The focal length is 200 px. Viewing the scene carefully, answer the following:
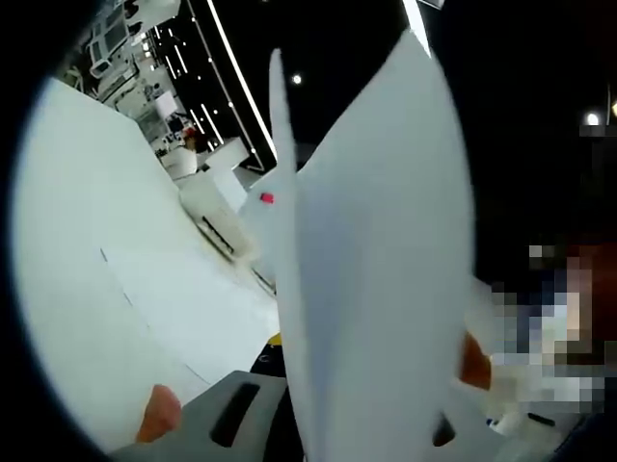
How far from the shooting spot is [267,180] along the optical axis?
3.758 ft

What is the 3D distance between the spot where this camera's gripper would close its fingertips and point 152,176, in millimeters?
578

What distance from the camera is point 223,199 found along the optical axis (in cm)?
65.1

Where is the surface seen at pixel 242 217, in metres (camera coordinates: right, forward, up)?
(-0.485, 1.149, 0.095)

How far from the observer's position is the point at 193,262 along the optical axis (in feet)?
1.01

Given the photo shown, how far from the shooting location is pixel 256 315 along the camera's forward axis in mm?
435

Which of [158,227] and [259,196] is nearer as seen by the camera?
[158,227]

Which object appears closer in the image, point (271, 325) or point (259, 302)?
point (271, 325)

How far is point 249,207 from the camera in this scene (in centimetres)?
115.1

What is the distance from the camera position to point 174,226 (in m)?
0.34

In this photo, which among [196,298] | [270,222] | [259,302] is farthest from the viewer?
[270,222]

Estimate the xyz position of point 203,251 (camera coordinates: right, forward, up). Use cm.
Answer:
(-30.9, 45.9, -4.9)

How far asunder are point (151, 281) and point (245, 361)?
0.431ft

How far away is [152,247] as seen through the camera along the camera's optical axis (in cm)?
18.2

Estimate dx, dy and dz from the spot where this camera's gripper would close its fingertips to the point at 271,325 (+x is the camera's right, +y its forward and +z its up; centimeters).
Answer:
(-13.1, 34.6, -18.7)

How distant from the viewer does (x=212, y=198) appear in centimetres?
63.1

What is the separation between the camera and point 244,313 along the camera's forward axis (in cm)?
35.4

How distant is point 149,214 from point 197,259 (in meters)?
0.14

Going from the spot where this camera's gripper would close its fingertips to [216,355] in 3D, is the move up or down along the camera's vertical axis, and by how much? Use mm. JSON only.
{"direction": "down", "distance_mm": 62}

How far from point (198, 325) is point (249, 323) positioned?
0.18 metres

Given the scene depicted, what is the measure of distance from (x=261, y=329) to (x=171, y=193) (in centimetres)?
53.8

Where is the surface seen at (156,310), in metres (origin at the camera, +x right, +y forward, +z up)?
(-0.133, 0.112, -0.062)

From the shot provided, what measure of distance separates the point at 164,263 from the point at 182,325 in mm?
100

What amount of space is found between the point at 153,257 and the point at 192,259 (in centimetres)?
15.2

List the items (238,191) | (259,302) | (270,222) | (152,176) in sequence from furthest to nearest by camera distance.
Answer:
(270,222)
(238,191)
(259,302)
(152,176)

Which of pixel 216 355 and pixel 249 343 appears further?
pixel 249 343
